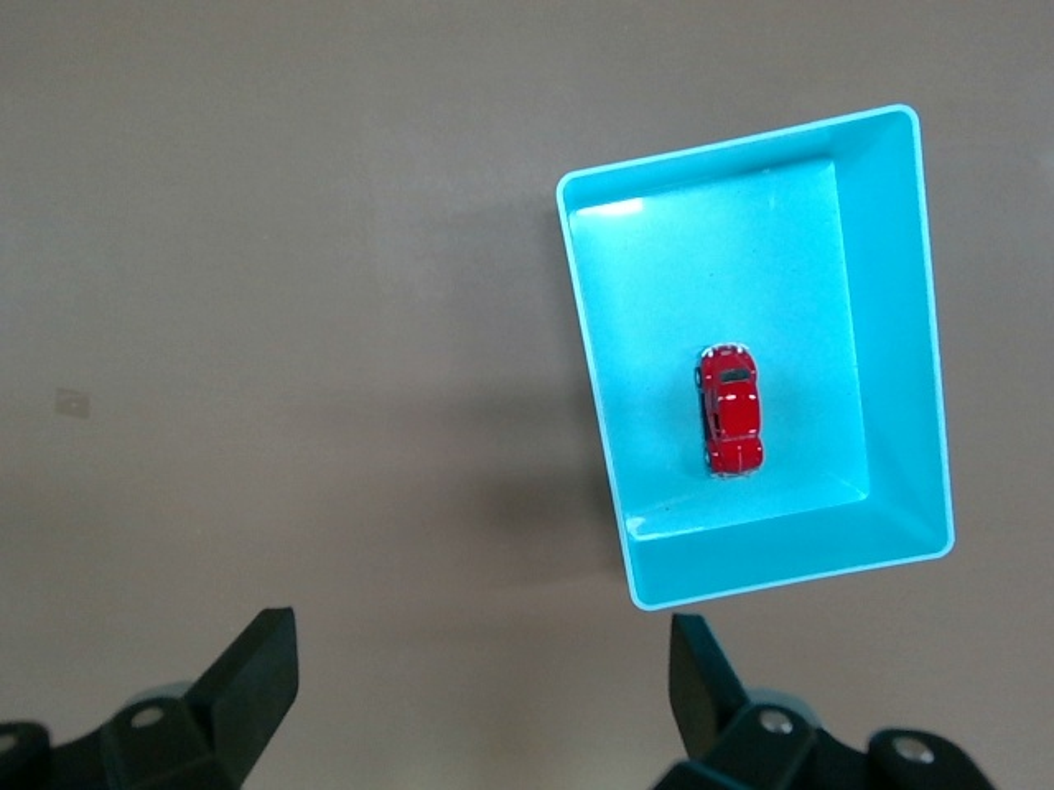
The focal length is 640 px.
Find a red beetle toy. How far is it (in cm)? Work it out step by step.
Position in the image: (728, 410)
Edges: (724, 344), (739, 475)
Size in pixels = sqrt((739 - 724)**2 + (475 - 344)**2) = 132 px
Actual size ~ 11.0 cm
Depth = focal length * actual size / size in pixels = 640 * 11.0 / 132 = 53.3 cm
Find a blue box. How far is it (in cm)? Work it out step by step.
Position in the image: (898, 329)
Edges: (593, 392), (936, 328)
Size in pixels = sqrt((936 - 593)**2 + (392 - 328)**2) = 349 px
Actual size ~ 25.7 cm
Depth = focal length * actual size / size in pixels = 640 * 25.7 / 349 = 47.1 cm
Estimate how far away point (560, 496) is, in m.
0.566
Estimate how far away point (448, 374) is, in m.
0.550
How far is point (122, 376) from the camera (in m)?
0.555
